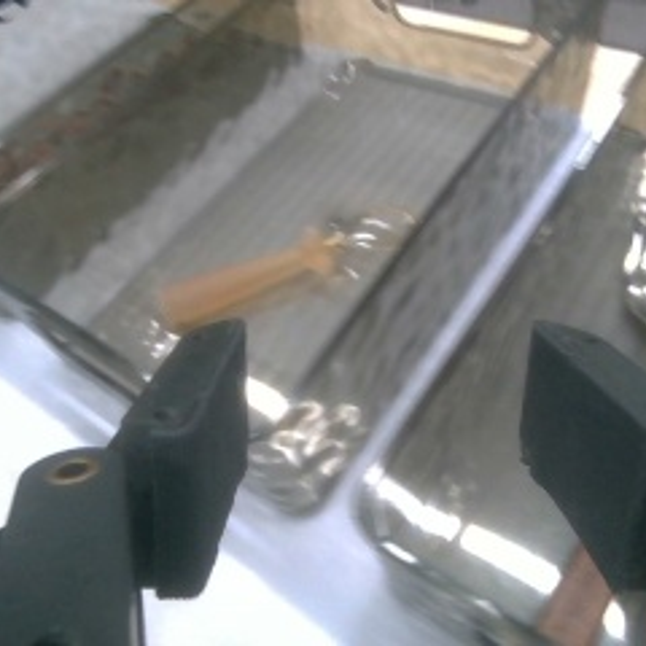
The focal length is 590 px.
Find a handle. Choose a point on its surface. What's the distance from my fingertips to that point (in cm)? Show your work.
Where the fingertips would meet: at (379, 367), depth ~ 11.2 cm
Handle: at (205, 297), depth ~ 26.1 cm
Ahead = object depth - fingertip depth = 26.1 - 11.2 = 14.9 cm
Right of the fingertips ~ -6.5 cm
Down from the fingertips ~ -2.0 cm
Distance = sqrt(ahead**2 + right**2 + down**2) = sqrt(14.9**2 + (-6.5)**2 + (-2.0)**2) = 16.4 cm
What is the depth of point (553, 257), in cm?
26.0
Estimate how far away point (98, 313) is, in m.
0.284
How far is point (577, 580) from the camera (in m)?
0.184
